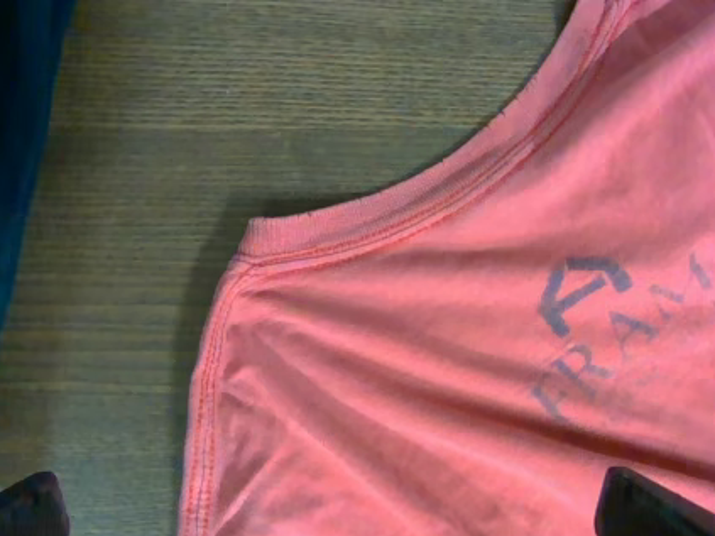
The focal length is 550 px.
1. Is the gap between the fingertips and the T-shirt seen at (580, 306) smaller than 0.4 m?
Yes.
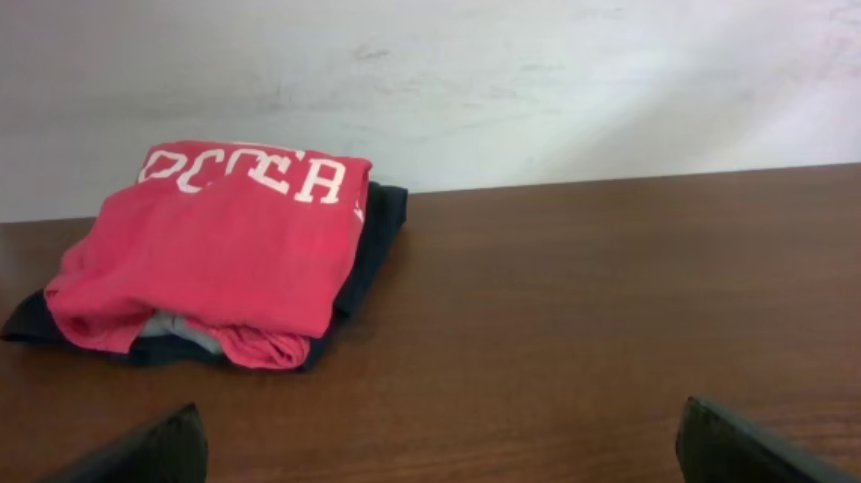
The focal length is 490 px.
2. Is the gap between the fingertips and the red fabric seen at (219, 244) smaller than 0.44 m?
Yes.
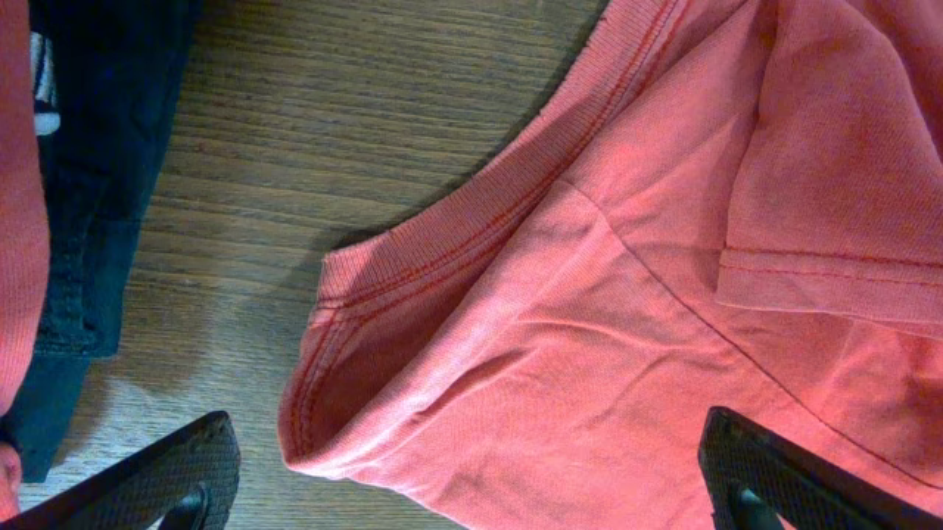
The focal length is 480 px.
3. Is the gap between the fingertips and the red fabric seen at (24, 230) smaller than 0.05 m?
No.
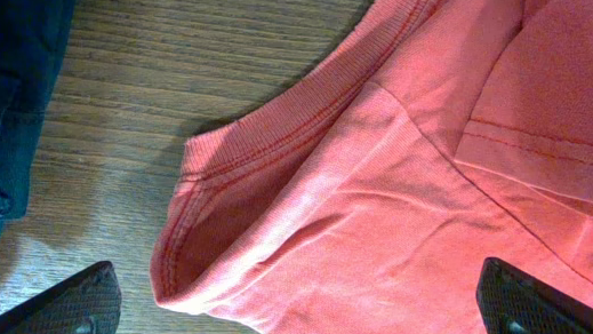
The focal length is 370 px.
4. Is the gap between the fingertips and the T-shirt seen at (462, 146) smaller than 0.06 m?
No.
